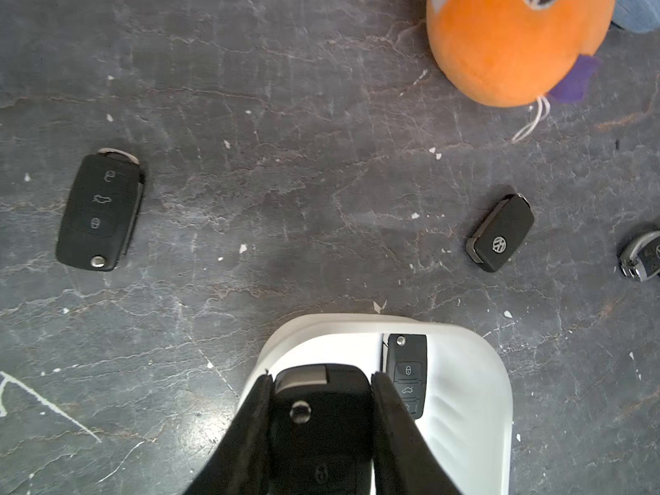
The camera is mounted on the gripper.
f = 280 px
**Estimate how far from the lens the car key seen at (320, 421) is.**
8.1 centimetres

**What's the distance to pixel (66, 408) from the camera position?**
17.1 centimetres

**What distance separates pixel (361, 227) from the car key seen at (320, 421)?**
14.9 centimetres

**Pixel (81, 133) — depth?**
16.7 centimetres

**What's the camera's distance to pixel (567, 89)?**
18.2 centimetres

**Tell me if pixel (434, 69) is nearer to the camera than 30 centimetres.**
Yes

